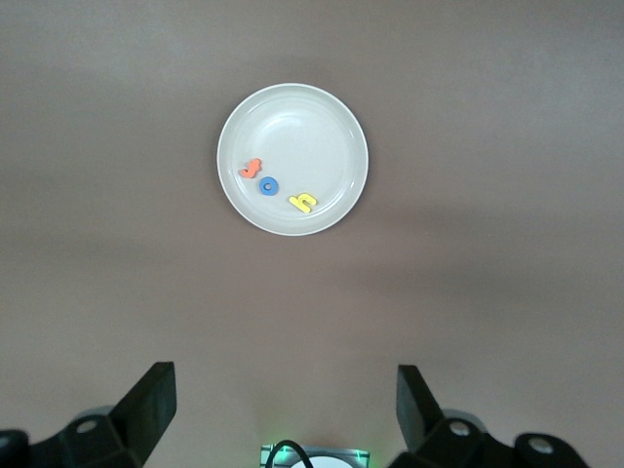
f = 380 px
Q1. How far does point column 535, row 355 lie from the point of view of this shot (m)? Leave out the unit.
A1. 0.62

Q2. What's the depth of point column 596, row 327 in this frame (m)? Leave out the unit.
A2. 0.60

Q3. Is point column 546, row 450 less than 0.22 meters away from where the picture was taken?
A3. Yes.

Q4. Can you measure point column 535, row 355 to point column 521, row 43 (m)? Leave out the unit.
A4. 0.47

